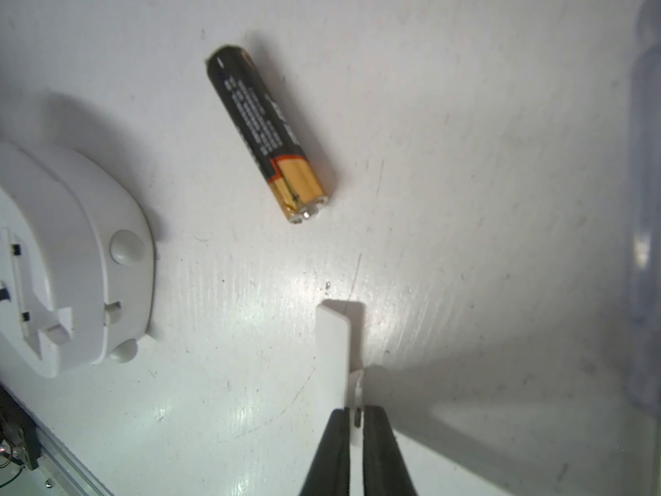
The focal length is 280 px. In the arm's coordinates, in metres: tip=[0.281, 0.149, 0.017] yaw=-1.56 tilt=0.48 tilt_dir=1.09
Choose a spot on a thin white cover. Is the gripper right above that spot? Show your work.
Thin white cover: at (334, 339)
Going straight down, the gripper lands at: (344, 407)
Offset right in the image ≈ -0.005 m
Offset up in the image ≈ 0.023 m
Image right, in the arm's axes = (cos(yaw), sin(yaw)) = (cos(-1.56), sin(-1.56)) = (0.011, -1.000)
Image up, in the arm's axes = (-sin(yaw), cos(yaw)) = (1.000, 0.011)
Move = offset right · image right + offset up · image up = -0.005 · (0.011, -1.000) + 0.023 · (1.000, 0.011) = (0.023, 0.005) m
New position = tip + move = (0.281, 0.149) + (0.023, 0.005) = (0.304, 0.154) m
Length of the move = √(0.023² + 0.005²) = 0.024 m
Lined up (within 0.02 m)? 0.024 ≥ 0.02, so no
